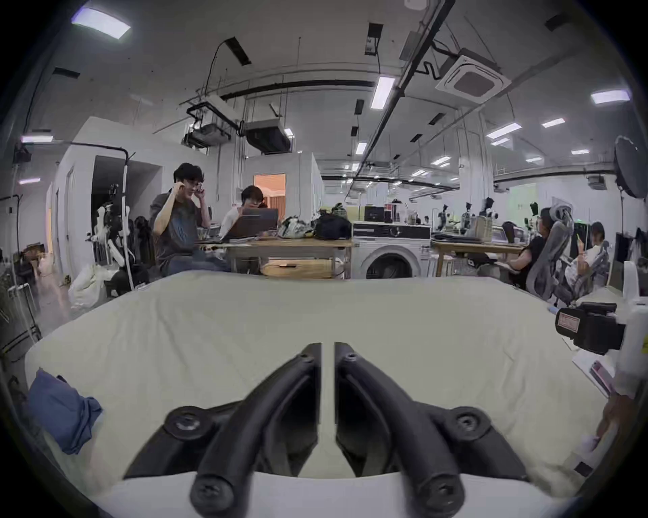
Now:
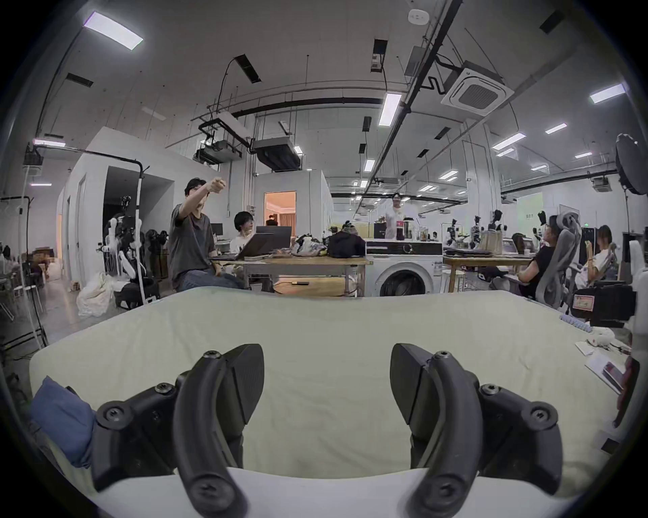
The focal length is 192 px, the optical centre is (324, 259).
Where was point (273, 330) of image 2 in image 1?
[255, 312]
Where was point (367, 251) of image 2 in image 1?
[353, 233]
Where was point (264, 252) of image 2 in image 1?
[250, 234]
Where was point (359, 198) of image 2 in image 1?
[351, 181]
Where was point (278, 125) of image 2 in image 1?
[268, 107]
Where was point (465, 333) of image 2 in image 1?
[448, 317]
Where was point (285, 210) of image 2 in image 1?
[274, 193]
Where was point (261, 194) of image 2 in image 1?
[250, 176]
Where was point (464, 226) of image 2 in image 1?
[456, 212]
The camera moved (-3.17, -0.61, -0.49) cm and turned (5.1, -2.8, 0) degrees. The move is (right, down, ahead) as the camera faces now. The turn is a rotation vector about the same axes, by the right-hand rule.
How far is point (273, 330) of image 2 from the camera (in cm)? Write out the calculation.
Same point in image 1: (255, 312)
Lens distortion: small
Corrected for the turn = (255, 312) rotated by (-5.1, 2.8, 0) degrees = (264, 330)
Shift in x = 264 - 273 = -9 px, too small to triangulate
Depth ~ 57.9 cm
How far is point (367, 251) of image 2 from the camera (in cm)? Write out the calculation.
Same point in image 1: (353, 233)
Lens distortion: small
Corrected for the turn = (353, 233) rotated by (-5.1, 2.8, 0) degrees = (362, 250)
Shift in x = 362 - 367 = -5 px, too small to triangulate
Depth ~ 126.3 cm
